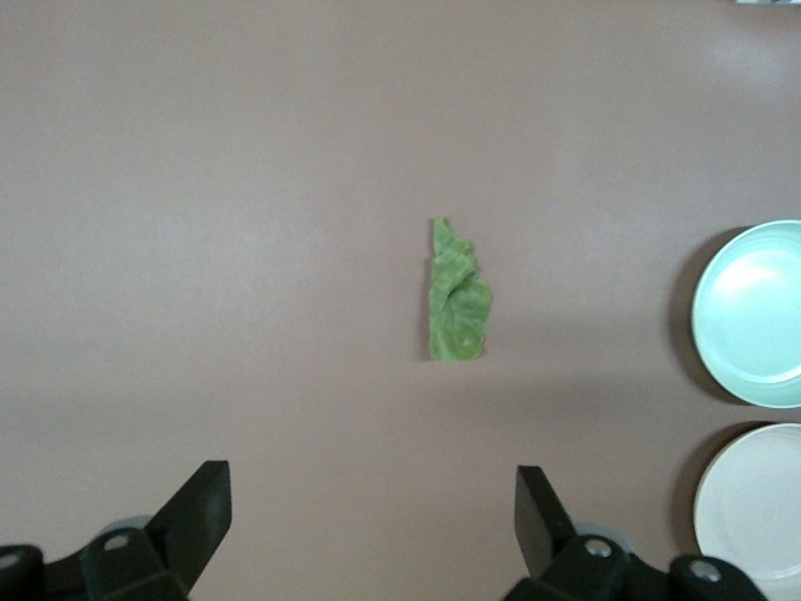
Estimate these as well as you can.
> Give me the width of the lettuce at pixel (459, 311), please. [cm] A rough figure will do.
Approx. 6 centimeters
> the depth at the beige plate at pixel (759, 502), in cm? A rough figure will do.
Approx. 53 centimeters
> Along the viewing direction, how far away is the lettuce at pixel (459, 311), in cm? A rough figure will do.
Approx. 51 centimeters
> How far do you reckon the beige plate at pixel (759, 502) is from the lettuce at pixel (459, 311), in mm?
Approx. 395 millimeters
